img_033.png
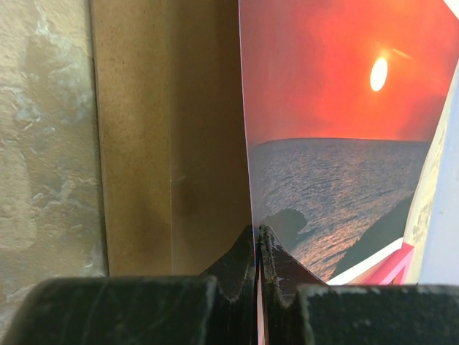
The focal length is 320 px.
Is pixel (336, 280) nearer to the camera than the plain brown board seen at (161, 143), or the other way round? The plain brown board seen at (161, 143)
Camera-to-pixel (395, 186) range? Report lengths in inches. 13.6 inches
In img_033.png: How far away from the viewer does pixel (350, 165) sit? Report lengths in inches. 10.1 inches
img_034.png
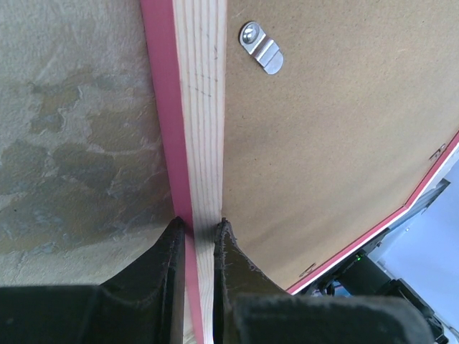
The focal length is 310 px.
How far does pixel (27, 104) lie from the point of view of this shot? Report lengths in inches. 3.1 inches
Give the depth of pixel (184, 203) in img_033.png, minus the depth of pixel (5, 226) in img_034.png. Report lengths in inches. 2.1 inches
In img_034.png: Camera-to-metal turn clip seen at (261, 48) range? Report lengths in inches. 3.9 inches
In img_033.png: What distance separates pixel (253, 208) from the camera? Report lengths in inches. 7.2 inches
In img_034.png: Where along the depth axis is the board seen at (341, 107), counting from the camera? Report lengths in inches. 6.0 inches
